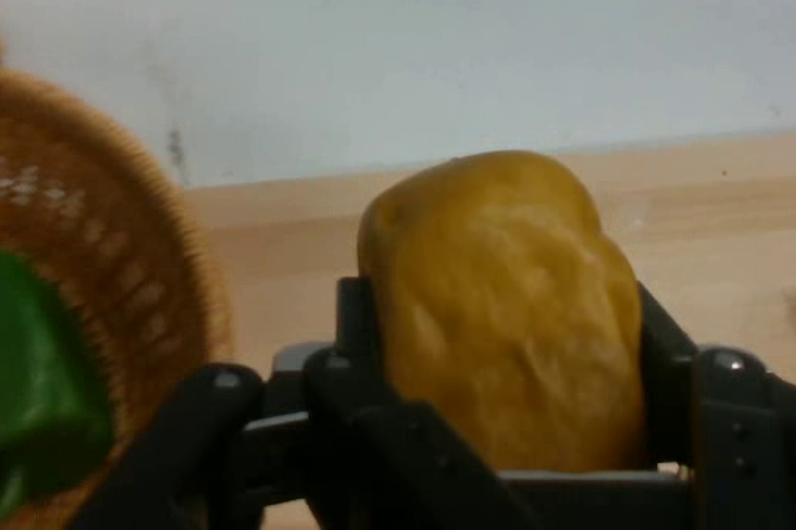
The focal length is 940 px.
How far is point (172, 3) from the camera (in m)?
0.455
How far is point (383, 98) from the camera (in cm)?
42.7
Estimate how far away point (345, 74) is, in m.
0.434
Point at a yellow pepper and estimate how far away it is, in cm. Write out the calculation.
Location: (508, 304)
Edge pixels: (378, 318), (640, 307)
Apparent size = √((640 - 378)² + (318 - 307)²) = 262 px
Physical size ≈ 4.3 cm
Depth = focal length × physical size / apparent size = 940 × 4.3 / 262 = 15.4 cm
